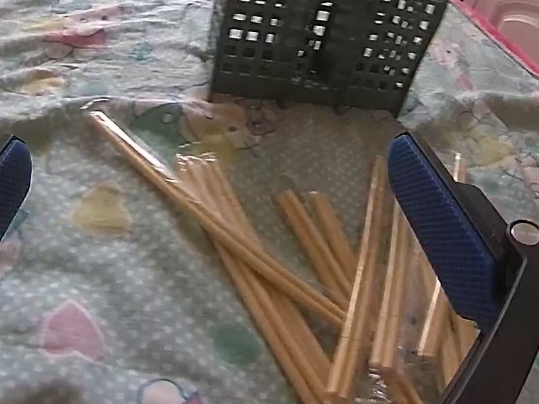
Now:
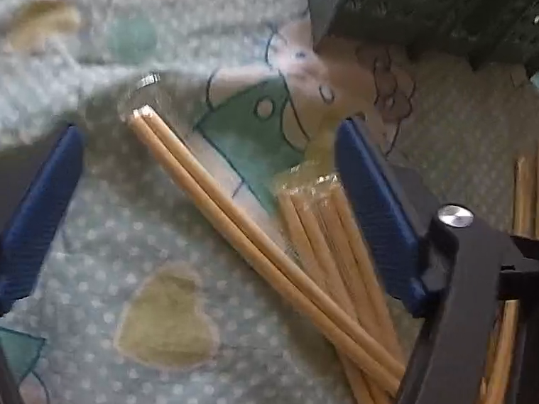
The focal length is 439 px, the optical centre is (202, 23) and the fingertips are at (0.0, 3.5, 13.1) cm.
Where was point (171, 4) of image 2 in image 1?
[118, 77]
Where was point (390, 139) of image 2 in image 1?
[256, 141]
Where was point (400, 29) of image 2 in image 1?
[263, 84]
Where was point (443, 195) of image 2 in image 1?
[297, 173]
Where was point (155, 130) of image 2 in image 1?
[103, 121]
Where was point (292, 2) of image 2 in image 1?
[195, 78]
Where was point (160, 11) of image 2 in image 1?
[111, 80]
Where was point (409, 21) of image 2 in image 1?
[267, 78]
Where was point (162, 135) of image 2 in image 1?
[107, 124]
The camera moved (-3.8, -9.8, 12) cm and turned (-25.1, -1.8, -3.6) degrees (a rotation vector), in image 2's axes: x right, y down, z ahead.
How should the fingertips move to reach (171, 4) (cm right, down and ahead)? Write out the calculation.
Same point in image 1: (118, 77)
Lens distortion: small
With the camera's turn undone = (118, 77) rotated by (25.1, 1.8, 3.6) degrees = (132, -125)
Disparity in y = -125 - 4 = -129 px
Pixels from centre = -125 - 23 = -148 px
Depth = (focal length · move down - pixels from centre · move ahead) / disparity = (439 · (-9.8) - (-148) · 12) / (-129) = (-4302.2 - (-1776)) / (-129) = -2526.2 / (-129) = 19.6 cm
Right of the camera = (x - centre x) · depth / focal length = (171 - 202) · 19.6 / 439 = -1.4 cm
Down from the camera = (y - centre y) · depth / focal length = (4 - 23) · 19.6 / 439 = -0.8 cm
From the fingertips = (right, down, depth) - fingertips = (-1.4, -0.8, 19.6) - (0.0, 3.5, 13.1) = (-1.4, -4.3, 6.5) cm
Between the fingers? no
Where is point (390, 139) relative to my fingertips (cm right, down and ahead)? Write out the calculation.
Same point in image 1: (256, 141)
Lens distortion: noticeable, but triangulation still works here
With the camera's turn undone = (256, 141) rotated by (25.1, 1.8, 3.6) degrees = (268, -51)
Disparity in y = -51 - 139 = -190 px
Pixels from centre = -51 - 23 = -74 px
Depth = (focal length · move down - pixels from centre · move ahead) / disparity = (439 · (-9.8) - (-74) · 12) / (-190) = (-4302.2 - (-888)) / (-190) = -3414.2 / (-190) = 18.0 cm
Right of the camera ≈ 8.5 cm
Down from the camera ≈ 5.2 cm
From the fingertips = (right, down, depth) - fingertips = (8.5, 5.2, 18.0) - (0.0, 3.5, 13.1) = (8.5, 1.7, 4.9) cm
Between the fingers? no
